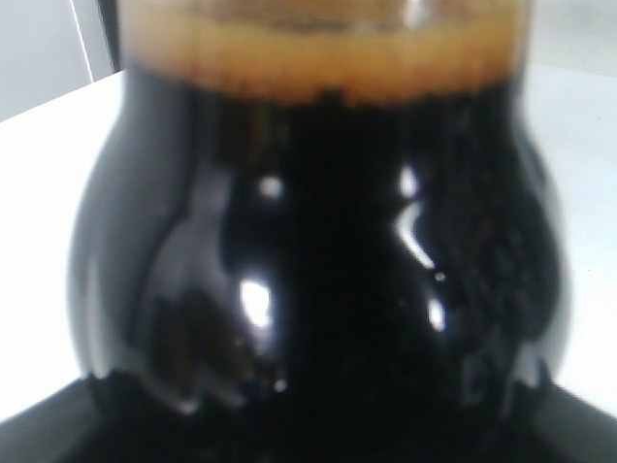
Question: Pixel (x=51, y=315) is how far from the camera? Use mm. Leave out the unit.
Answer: 256

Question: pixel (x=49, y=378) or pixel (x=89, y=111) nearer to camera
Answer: pixel (x=49, y=378)

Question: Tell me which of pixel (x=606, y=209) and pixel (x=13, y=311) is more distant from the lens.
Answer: pixel (x=606, y=209)

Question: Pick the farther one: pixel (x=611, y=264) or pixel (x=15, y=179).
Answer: pixel (x=15, y=179)

